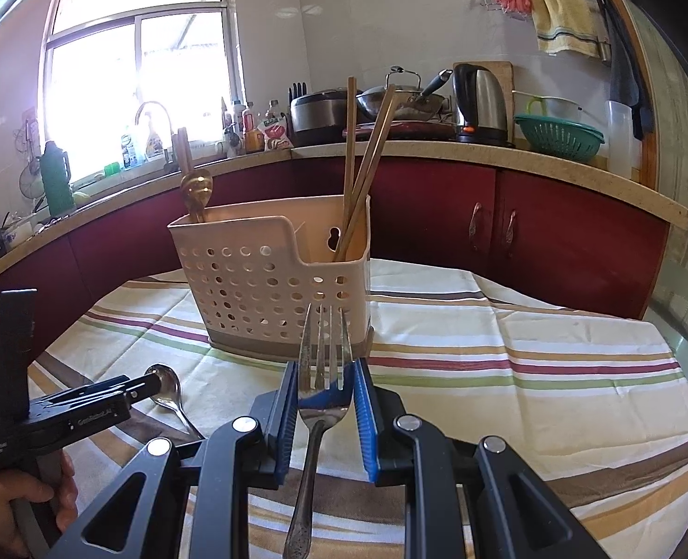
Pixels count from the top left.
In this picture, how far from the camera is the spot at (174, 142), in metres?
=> Around 0.249 meters.
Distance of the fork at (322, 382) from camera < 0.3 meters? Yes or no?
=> Yes.
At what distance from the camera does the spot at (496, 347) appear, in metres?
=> Around 0.260 meters.
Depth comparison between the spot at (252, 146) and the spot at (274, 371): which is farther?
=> The spot at (252, 146).
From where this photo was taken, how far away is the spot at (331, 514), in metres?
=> Around 0.138 meters.
